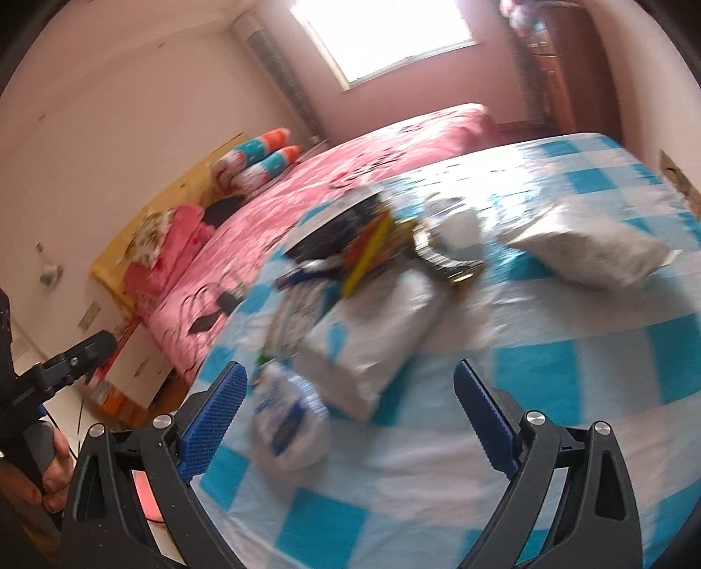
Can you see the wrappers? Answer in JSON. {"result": true}
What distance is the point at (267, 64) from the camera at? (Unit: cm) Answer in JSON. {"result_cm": 209.5}
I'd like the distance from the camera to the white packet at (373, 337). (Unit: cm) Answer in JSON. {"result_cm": 18.5}
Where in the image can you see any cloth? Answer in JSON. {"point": [548, 381]}
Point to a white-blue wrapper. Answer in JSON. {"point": [285, 416]}
